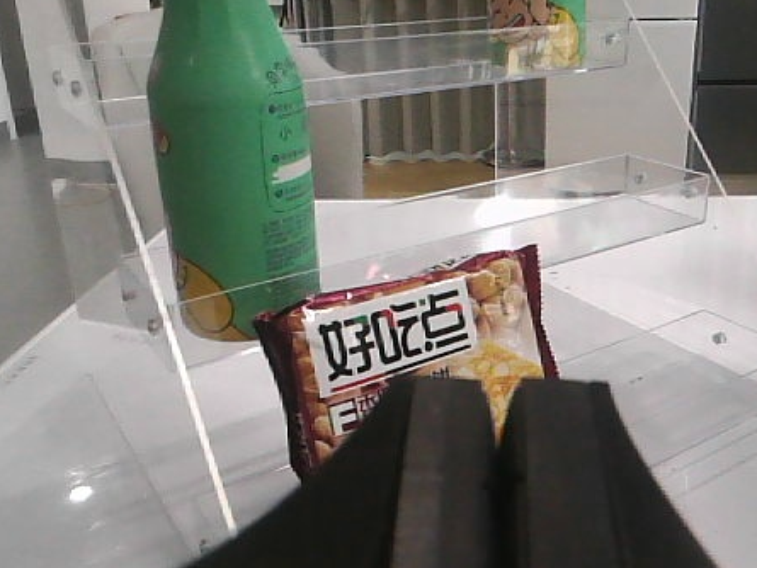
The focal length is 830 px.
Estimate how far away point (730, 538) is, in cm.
40.1
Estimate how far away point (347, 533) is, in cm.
7.8
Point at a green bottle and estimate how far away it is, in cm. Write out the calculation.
Pixel: (225, 89)
Edges: (150, 115), (303, 95)
Span in the image = sqrt((303 - 150)**2 + (115 - 95)**2) = 154 px
Actual span ~ 6.4 cm
Distance from the camera = focal length * actual span / span in the image = 830 * 6.4 / 154 = 34.5 cm
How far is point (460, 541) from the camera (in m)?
0.08
